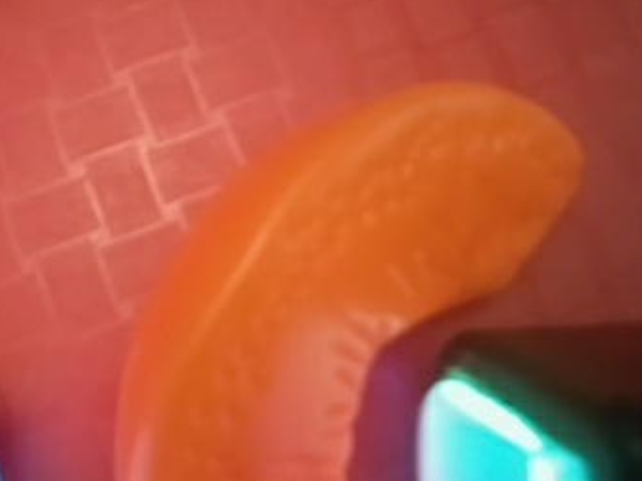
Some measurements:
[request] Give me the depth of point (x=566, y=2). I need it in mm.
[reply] About 83 mm.
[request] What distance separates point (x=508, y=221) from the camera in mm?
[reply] About 69 mm.
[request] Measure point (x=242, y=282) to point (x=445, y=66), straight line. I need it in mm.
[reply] About 40 mm.
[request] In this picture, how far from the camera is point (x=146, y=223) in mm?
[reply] About 72 mm.
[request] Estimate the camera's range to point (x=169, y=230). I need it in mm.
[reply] About 72 mm.
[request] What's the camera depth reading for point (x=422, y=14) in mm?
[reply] About 80 mm.
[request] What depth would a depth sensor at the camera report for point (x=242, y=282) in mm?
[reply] About 58 mm.
